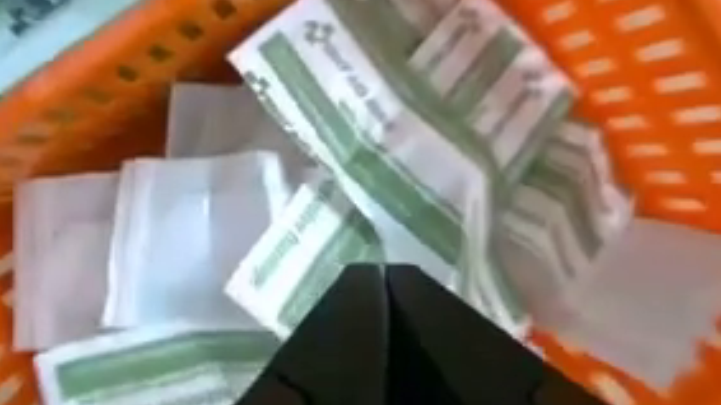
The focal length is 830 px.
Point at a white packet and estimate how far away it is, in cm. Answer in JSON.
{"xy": [62, 205], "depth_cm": 17.1}
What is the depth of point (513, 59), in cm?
18.2
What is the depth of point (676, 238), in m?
0.17
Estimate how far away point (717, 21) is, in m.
0.13
